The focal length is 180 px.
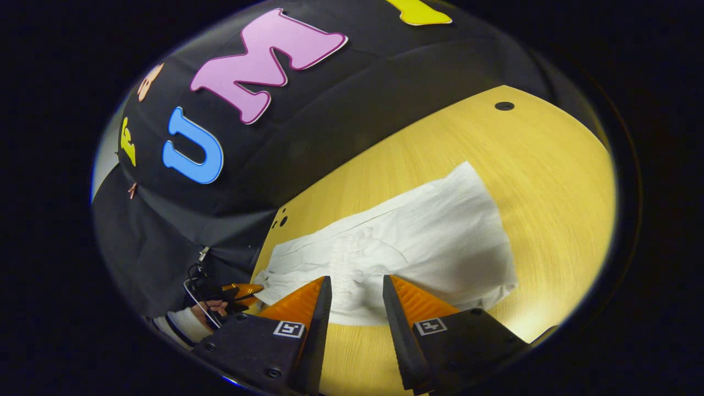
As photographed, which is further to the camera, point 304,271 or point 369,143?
point 369,143

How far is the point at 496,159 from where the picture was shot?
21.4 cm

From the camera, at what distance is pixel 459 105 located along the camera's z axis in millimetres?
378

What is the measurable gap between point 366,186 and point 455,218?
0.875ft

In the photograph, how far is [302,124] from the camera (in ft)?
1.438

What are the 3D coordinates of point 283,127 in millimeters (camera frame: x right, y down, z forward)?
(-199, -244, 434)

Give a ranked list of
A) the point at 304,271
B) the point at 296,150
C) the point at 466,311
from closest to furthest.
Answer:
the point at 466,311, the point at 304,271, the point at 296,150

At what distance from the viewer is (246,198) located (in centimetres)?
63.0

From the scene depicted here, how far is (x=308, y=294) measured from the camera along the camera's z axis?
11.3 cm

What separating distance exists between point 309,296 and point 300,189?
1.929 feet

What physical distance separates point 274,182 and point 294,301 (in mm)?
585

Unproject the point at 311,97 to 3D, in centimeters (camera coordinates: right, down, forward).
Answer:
(-10.8, -31.0, 37.4)

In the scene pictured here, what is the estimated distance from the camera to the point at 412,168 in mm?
354

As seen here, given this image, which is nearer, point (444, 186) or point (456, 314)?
point (456, 314)

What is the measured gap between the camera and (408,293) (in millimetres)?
110

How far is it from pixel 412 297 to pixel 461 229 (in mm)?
110

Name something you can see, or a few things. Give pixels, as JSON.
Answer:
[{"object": "ribbed elastic waist", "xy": [352, 263]}, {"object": "wooden table", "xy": [550, 181]}]

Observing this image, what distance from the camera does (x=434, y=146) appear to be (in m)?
0.349
